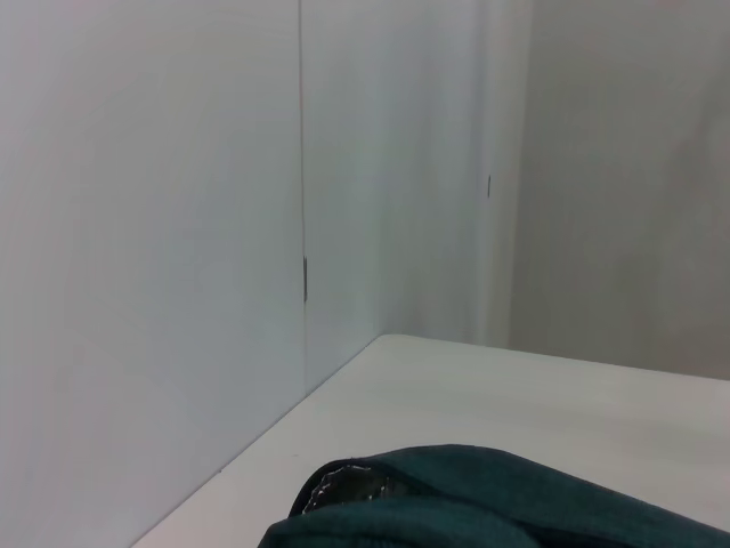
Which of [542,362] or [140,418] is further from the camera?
[542,362]

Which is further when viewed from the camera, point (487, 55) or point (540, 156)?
point (540, 156)

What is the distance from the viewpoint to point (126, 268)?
434 mm

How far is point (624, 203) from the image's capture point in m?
1.59

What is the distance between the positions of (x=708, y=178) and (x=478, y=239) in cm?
58.1

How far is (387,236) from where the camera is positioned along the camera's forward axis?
2.810ft

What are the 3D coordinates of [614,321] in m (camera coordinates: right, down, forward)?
(0.608, 0.105, 1.657)

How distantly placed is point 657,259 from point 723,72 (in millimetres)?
416

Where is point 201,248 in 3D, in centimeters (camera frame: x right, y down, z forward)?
(-11.3, -2.1, 50.4)

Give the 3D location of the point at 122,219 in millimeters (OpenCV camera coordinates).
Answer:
(-143, -35, 427)

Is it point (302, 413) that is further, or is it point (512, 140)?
point (512, 140)

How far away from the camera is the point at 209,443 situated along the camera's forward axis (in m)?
0.55

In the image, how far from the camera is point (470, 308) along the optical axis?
132.6 cm

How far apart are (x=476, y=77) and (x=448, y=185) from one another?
20.5 cm

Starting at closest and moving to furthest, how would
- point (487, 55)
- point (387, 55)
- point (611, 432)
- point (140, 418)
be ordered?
1. point (140, 418)
2. point (611, 432)
3. point (387, 55)
4. point (487, 55)

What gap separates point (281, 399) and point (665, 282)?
47.93 inches

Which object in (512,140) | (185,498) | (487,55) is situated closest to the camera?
(185,498)

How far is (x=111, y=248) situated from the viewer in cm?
42.0

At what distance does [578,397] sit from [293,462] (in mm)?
319

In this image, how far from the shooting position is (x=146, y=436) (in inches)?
18.71

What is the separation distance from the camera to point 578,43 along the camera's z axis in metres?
1.56

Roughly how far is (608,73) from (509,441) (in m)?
1.17

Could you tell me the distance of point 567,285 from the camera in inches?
66.29
